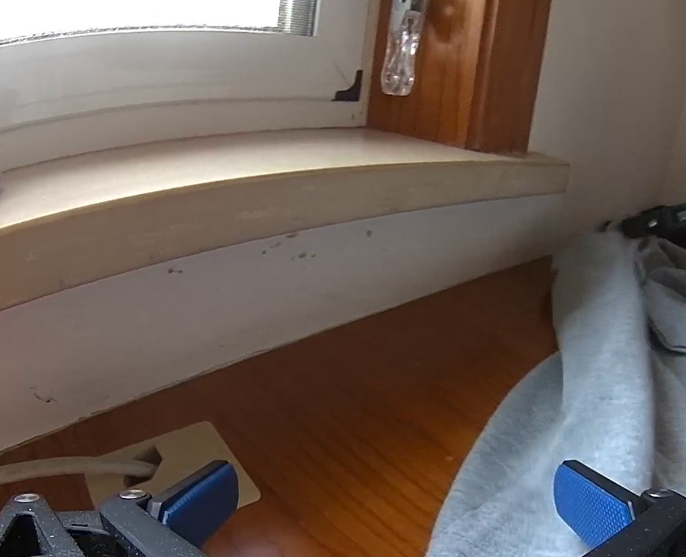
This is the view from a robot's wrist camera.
Prompt: Estimate the distance that separates the windowsill at pixel (x=190, y=194) and the wooden table at pixel (x=322, y=409). Answer in centimetres.
Response: 13.0

Prompt: Please tell me the depth of the floor socket plate at pixel (x=178, y=461) as seen from the camera. Answer in centimetres.
Response: 19.7

Prompt: Is the windowsill at pixel (x=190, y=194) farther from the camera than the wooden table at pixel (x=322, y=409), or is it the other way around?
Response: wooden table

Prompt: In terms of distance to the camera, which is greater: the spot at (x=195, y=247) or the spot at (x=329, y=34)?
Response: spot at (x=329, y=34)

